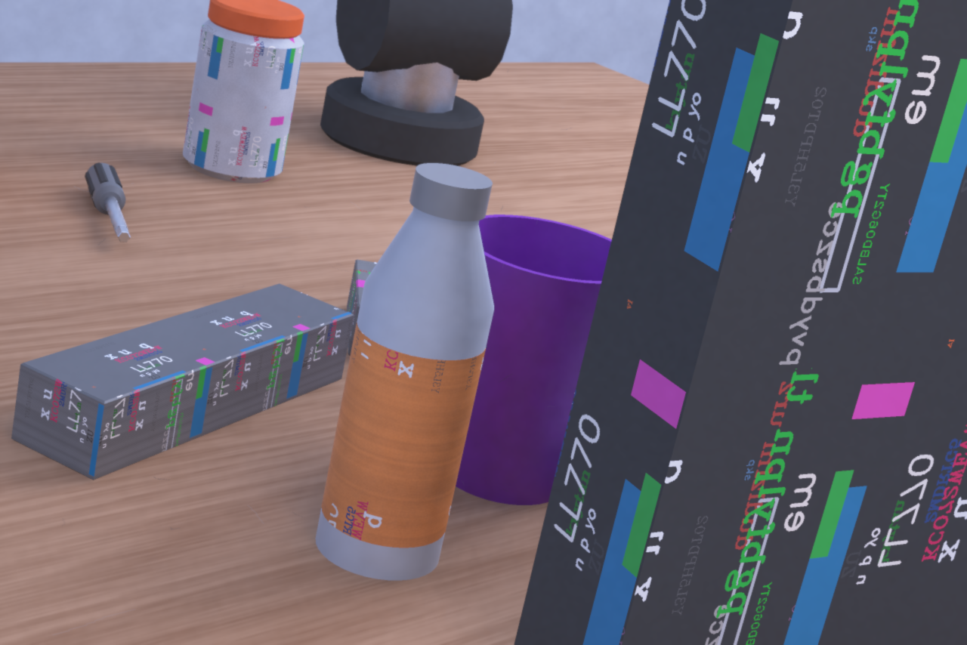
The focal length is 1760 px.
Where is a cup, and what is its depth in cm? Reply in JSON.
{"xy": [529, 353], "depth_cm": 75.8}
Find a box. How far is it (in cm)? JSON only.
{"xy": [177, 378], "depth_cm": 76.0}
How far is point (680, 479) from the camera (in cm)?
56.4
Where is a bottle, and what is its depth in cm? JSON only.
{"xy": [411, 384], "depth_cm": 67.5}
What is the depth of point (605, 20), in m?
3.506
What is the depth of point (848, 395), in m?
0.590
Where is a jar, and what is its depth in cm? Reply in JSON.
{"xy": [244, 90], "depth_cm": 113.3}
